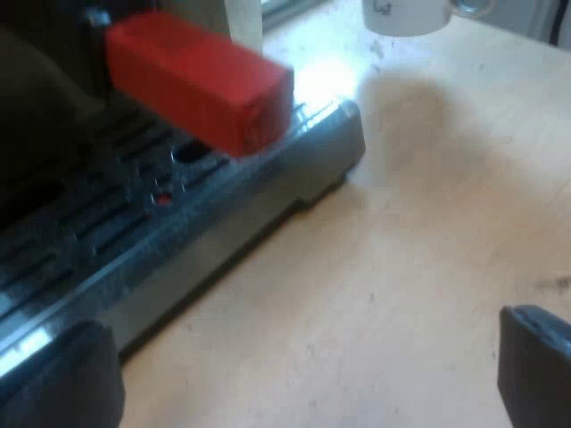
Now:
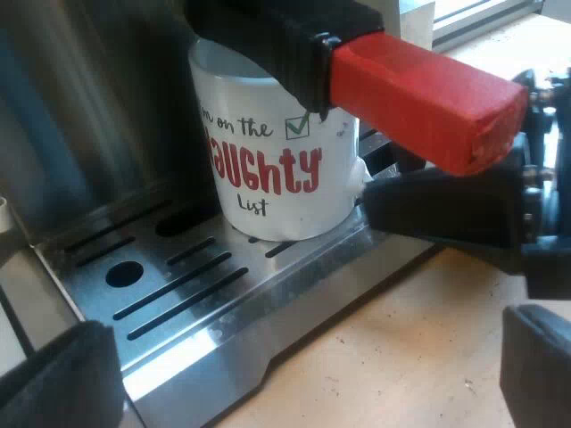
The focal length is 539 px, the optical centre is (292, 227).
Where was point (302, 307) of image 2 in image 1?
[138, 299]
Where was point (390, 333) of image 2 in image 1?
[236, 313]
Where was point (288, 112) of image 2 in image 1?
hidden
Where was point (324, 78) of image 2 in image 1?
[99, 61]
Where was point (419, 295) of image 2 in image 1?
[264, 272]
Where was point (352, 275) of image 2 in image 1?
[192, 261]
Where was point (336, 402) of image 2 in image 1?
[184, 390]
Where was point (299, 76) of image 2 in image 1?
[74, 59]
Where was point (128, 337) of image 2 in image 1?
out of view
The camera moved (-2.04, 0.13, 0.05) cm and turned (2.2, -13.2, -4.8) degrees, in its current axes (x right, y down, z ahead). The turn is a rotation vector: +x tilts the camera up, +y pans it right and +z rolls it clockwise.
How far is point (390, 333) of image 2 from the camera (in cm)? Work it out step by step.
In image 1: (236, 313)
Lens distortion: small
Corrected for the turn = (236, 313) rotated by (-2.2, 13.2, 4.8) degrees = (353, 335)
Disparity in x = 353 - 390 = -37 px
Pixels from centre = 353 - 292 = 61 px
Depth = (focal length * move right - pixels from centre * move ahead) / disparity = (539 * (-2.04) - 61 * 0.05) / (-37) = (-1099.56 - 3.05) / (-37) = -1102.61 / (-37) = 29.8 cm
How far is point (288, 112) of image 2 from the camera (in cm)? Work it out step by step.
In image 1: hidden, so can't triangulate
Estimated depth ~ 23.3 cm
